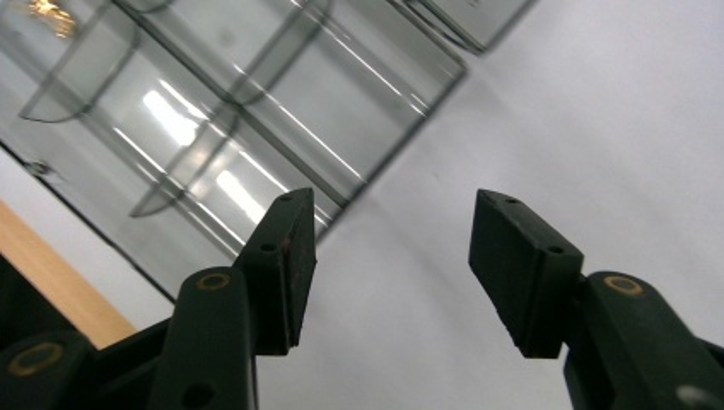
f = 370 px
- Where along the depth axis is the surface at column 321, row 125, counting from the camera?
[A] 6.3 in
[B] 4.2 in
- [A]
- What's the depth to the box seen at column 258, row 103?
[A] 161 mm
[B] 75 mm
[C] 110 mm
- [A]
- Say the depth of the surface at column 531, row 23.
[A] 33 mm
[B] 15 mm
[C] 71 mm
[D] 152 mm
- [D]
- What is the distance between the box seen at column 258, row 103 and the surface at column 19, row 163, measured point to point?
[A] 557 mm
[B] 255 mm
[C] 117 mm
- [C]
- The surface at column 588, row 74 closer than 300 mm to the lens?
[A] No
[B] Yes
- [B]
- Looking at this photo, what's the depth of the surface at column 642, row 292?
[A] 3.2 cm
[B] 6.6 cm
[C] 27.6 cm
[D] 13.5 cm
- [B]
